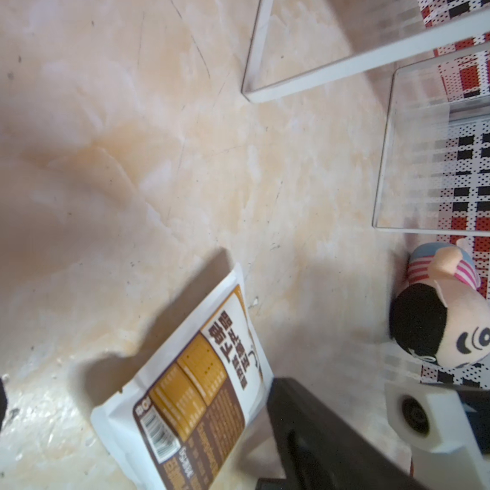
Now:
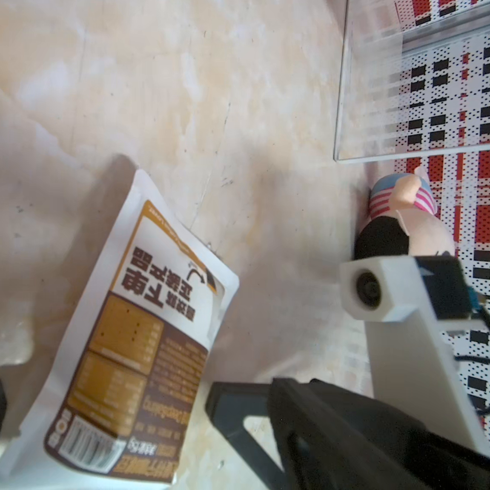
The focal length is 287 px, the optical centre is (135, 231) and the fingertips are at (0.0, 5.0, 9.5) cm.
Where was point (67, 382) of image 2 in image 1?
[154, 378]
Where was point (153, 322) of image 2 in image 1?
[221, 370]
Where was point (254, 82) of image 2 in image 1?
[303, 162]
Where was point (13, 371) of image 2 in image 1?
[119, 359]
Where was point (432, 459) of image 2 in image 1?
out of view
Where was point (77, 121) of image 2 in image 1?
[173, 201]
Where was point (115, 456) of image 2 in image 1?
[171, 452]
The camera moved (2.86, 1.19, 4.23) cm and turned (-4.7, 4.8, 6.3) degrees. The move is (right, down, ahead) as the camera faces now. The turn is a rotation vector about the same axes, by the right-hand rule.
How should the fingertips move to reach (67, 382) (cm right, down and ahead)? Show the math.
Same point in image 1: (154, 378)
Lens distortion: small
Corrected for the turn = (154, 378) rotated by (4.7, -4.8, -6.3) degrees = (144, 347)
Parallax in x = 144 - 67 = 77 px
Pixels from centre = 144 - 135 = 9 px
Depth = (focal length * move right - pixels from centre * move ahead) / parallax = (287 * 2.86 - 9 * 4.23) / 77 = (820.82 - 38.07) / 77 = 782.75 / 77 = 10.2 cm
Right of the camera: about -2.4 cm
Down from the camera: about 5.0 cm
From the fingertips = (right, down, depth) - fingertips = (-2.4, 5.0, 10.2) - (0.0, 5.0, 9.5) = (-2.4, 0.0, 0.7) cm
Is that point where the fingertips would close? maybe
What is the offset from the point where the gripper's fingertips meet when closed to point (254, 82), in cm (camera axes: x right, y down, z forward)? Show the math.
Same point in image 1: (303, 162)
Lens distortion: small, but non-square pixels can throw off triangulation
Estimated depth: about 20.7 cm
Right of the camera: about 8.5 cm
Down from the camera: about -10.1 cm
From the fingertips = (right, down, depth) - fingertips = (8.5, -10.1, 20.7) - (0.0, 5.0, 9.5) = (8.5, -15.1, 11.2) cm
Is that point where the fingertips would close? no
